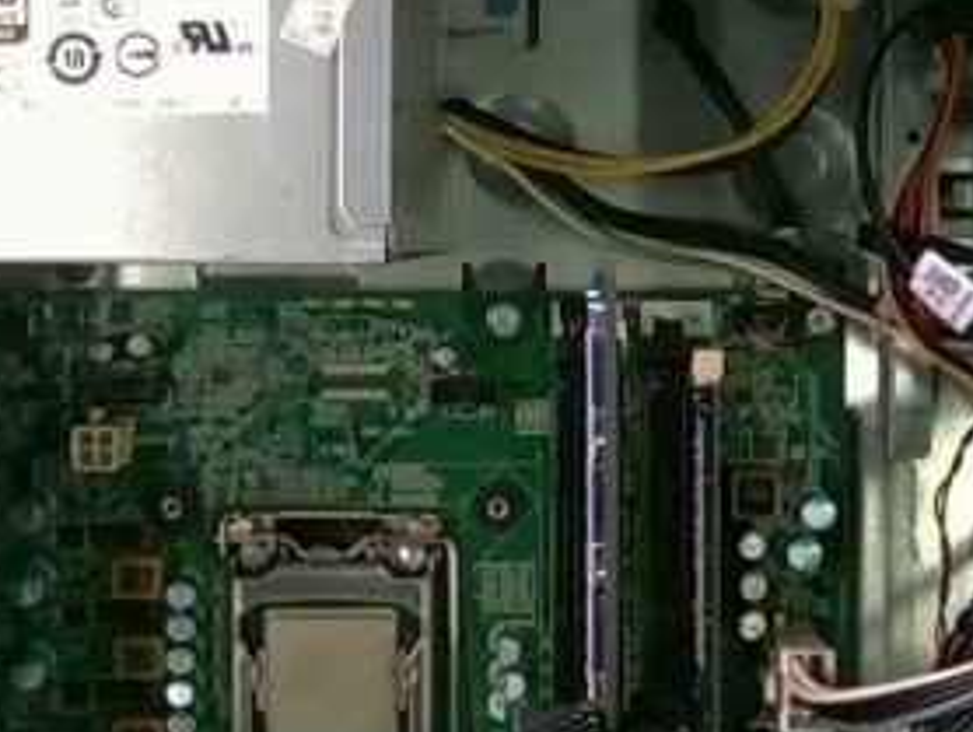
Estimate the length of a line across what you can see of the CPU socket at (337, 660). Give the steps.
Actual span ≈ 4.5 cm
Edge pixels: (232, 660), (432, 660)
Apparent span = 432 - 232 = 200 px
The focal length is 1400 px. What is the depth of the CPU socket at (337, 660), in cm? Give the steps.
Distance from the camera = focal length * actual span / apparent span = 1400 * 4.5 / 200 = 31.5 cm
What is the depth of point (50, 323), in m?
0.318
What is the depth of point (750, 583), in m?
0.307
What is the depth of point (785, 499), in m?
0.316
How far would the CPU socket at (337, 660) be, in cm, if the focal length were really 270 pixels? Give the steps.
Distance from the camera = focal length * actual span / apparent span = 270 * 4.5 / 200 = 6.1 cm
